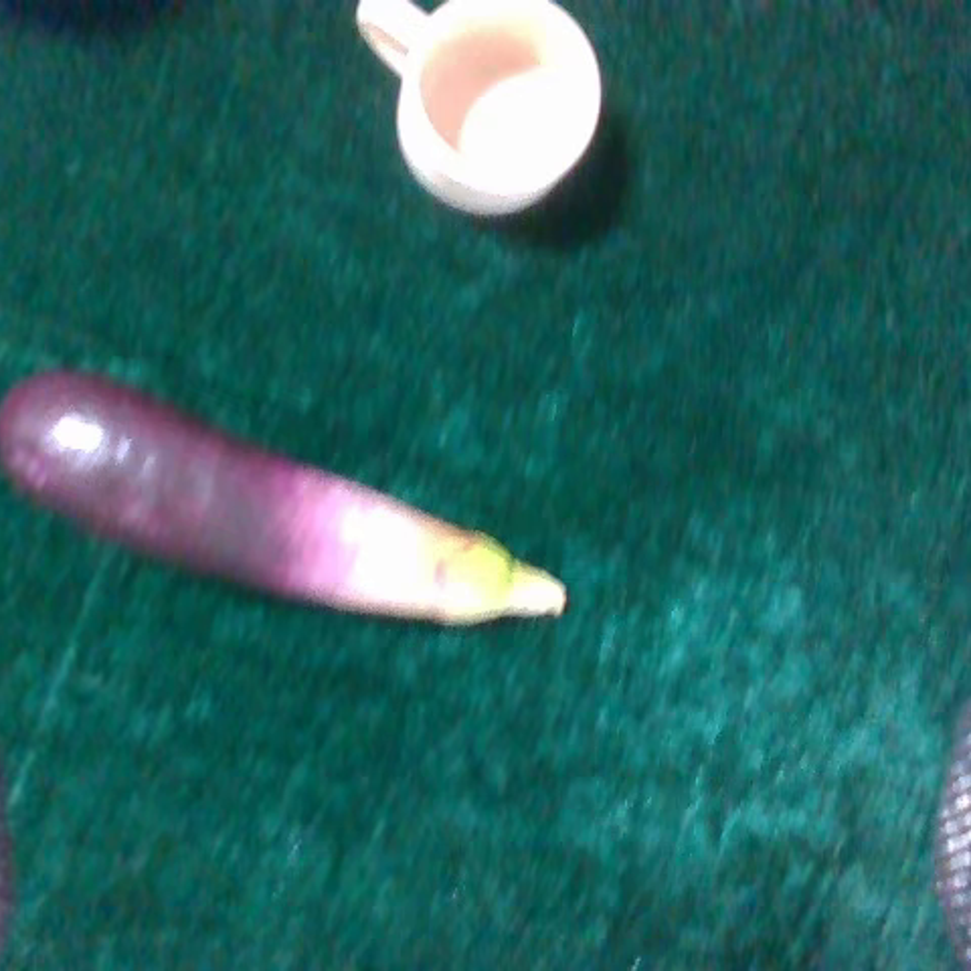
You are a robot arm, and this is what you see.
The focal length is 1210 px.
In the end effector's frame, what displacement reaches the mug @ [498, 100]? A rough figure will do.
Right by 2 centimetres, up by 4 centimetres, forward by 31 centimetres
